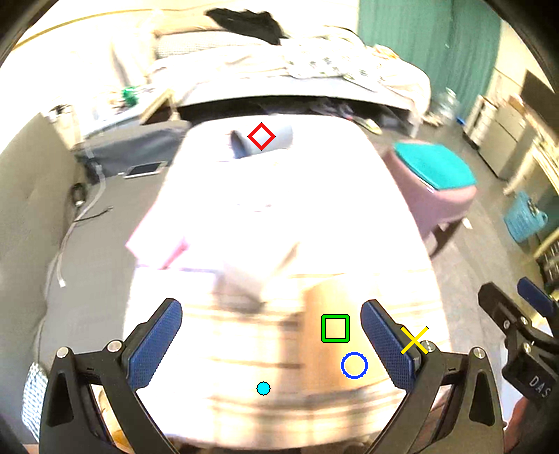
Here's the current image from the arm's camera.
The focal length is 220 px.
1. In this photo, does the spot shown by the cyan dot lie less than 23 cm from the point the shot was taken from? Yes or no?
Yes.
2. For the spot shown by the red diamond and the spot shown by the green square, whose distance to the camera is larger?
spot shown by the red diamond
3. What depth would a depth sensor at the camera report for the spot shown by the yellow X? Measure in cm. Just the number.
6.5
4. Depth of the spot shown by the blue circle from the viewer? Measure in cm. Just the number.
12.1
